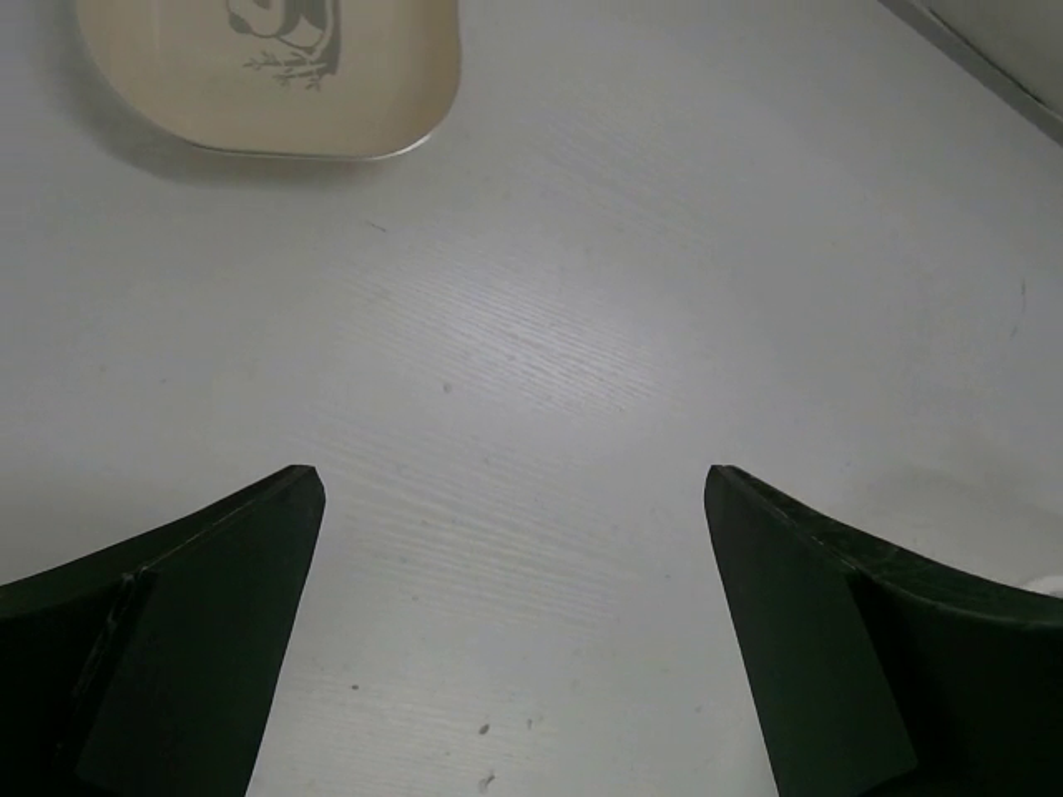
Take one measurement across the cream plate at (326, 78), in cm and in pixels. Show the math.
Physical span: about 13.6 cm
Edges: (107, 78), (459, 78)
Span in the image = 459 - 107 = 352 px
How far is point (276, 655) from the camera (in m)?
0.126
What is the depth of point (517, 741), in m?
0.332
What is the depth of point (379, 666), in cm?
30.6
